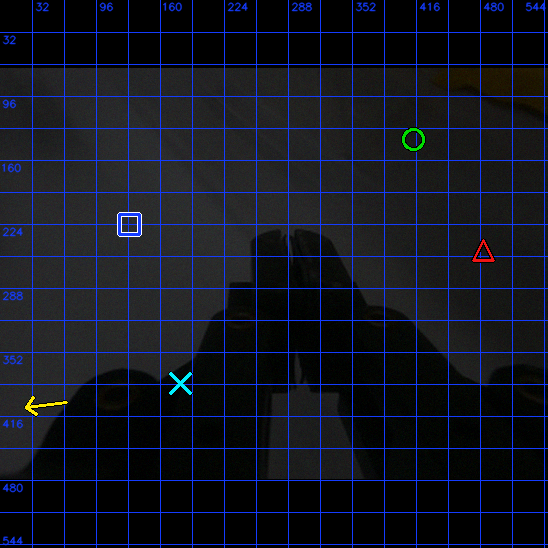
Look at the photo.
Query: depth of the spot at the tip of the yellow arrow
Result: approx. 0.158 m
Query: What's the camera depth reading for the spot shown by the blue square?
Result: approx. 0.185 m
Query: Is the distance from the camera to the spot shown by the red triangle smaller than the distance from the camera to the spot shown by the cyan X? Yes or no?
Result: no
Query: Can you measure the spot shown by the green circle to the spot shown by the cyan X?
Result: approx. 0.150 m
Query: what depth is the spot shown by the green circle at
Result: approx. 0.168 m
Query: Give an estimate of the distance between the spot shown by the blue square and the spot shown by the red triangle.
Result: approx. 0.159 m
